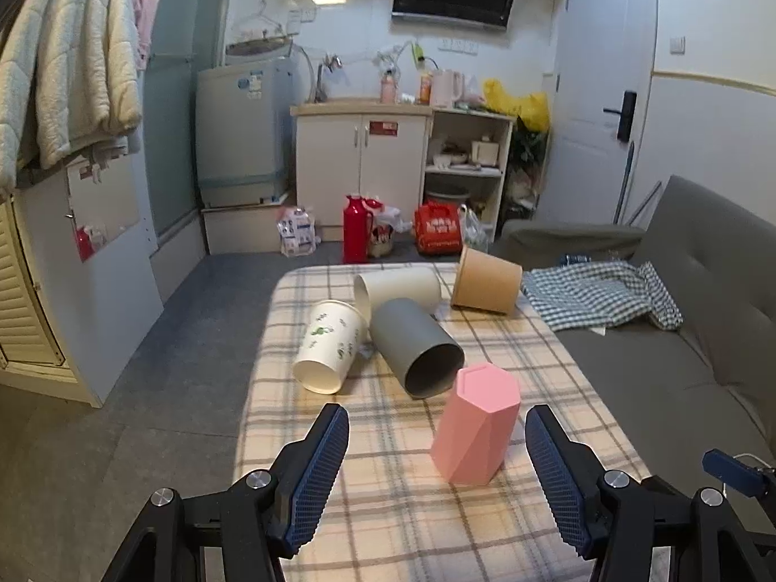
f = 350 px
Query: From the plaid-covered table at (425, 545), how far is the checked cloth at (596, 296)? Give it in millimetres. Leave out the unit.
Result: 895
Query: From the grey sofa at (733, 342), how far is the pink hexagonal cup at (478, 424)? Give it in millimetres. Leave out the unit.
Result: 911
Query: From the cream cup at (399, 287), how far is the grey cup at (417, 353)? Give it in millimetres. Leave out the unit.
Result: 128
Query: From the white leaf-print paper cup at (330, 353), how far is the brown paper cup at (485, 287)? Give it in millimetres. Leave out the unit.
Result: 236
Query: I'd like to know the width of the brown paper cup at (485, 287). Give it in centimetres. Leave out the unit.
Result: 9.0
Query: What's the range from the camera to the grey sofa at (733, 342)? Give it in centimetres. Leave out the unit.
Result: 70.3
